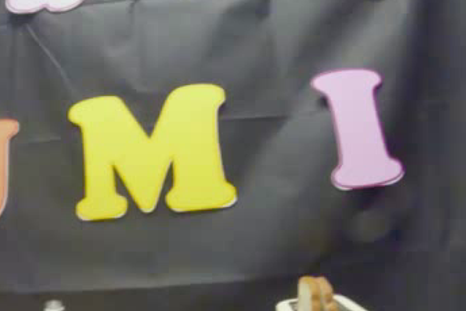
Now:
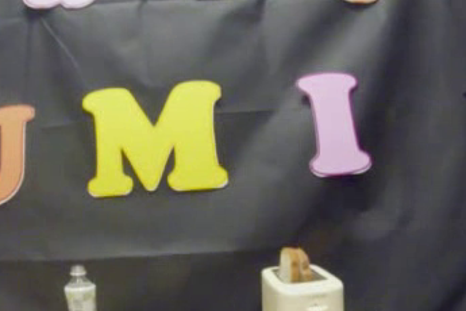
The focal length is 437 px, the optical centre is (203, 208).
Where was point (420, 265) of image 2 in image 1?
[462, 288]
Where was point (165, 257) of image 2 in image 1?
[165, 288]
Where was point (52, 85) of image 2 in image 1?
[37, 96]
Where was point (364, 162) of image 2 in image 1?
[394, 171]
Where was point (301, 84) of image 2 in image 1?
[317, 84]
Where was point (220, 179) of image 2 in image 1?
[227, 196]
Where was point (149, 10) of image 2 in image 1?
[142, 9]
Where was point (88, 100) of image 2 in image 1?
[75, 111]
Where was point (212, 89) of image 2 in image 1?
[215, 94]
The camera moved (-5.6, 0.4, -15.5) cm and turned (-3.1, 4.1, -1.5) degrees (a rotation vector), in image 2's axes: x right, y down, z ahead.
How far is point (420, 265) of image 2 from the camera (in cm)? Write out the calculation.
In image 1: (462, 288)
Lens distortion: too large to triangulate
Estimated depth ≈ 107.0 cm
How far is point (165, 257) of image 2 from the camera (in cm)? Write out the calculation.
In image 1: (165, 288)
Lens distortion: too large to triangulate
Estimated depth ≈ 105.1 cm
